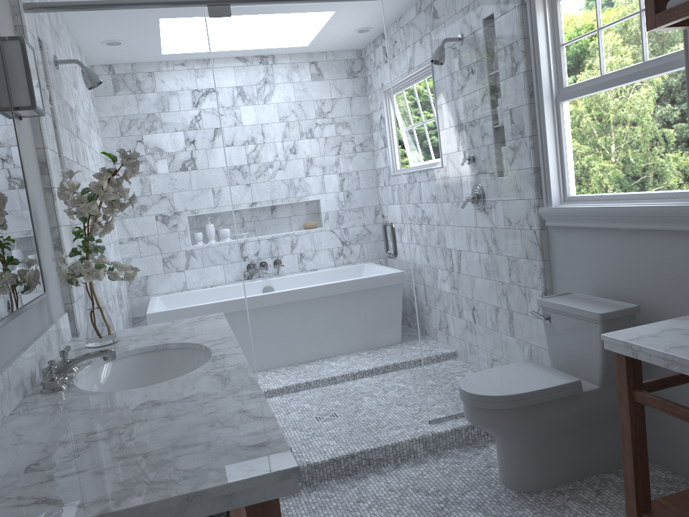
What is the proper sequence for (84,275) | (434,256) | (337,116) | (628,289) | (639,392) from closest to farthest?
(639,392) < (84,275) < (628,289) < (434,256) < (337,116)

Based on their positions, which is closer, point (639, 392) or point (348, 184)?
point (639, 392)

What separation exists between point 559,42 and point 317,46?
16.9ft

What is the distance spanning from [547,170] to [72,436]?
2.47 meters

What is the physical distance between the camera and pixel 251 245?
6.68 meters

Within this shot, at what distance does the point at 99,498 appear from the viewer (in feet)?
3.29

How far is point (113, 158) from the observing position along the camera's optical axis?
2.11 meters

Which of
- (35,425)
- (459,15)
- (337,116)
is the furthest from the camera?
(337,116)

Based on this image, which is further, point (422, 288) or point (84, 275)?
point (422, 288)

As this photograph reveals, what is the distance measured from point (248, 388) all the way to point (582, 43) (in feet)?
48.6

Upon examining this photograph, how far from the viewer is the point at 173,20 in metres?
7.40

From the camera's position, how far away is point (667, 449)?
252 centimetres

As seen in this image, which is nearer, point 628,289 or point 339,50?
point 628,289

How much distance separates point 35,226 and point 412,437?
1.92 m

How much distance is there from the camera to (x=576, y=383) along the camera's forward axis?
2.42 metres

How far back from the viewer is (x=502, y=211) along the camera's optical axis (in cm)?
586

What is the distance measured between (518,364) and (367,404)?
98.4 inches

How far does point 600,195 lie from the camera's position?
8.98ft

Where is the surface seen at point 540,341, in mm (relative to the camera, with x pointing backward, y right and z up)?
(-5544, 1822, -772)

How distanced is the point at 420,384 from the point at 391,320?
0.91 m

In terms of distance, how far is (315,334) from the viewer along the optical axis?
5.82 meters

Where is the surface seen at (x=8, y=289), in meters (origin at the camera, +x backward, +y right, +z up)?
(-1.66, -0.93, -0.09)

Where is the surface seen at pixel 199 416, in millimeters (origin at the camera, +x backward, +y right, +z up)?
(-1341, -326, -355)
